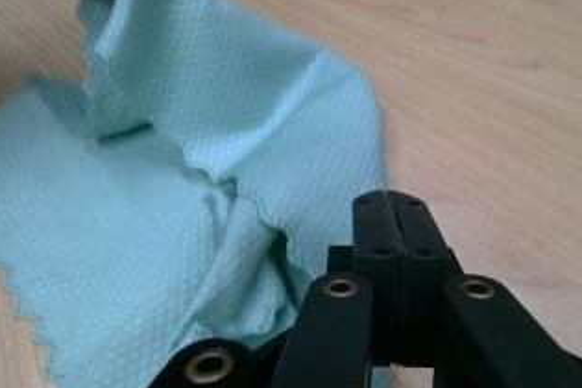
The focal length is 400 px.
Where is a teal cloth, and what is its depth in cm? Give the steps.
Location: (163, 181)
Opposite edges: (8, 271), (341, 61)
Span in the image = √((341 - 8)² + (271 - 61)²) = 394 px
Actual span ≈ 15.4 cm
Distance from the camera = focal length × actual span / span in the image = 400 × 15.4 / 394 = 15.6 cm
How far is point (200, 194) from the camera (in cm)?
16.1
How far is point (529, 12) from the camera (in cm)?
22.7
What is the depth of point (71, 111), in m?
0.196
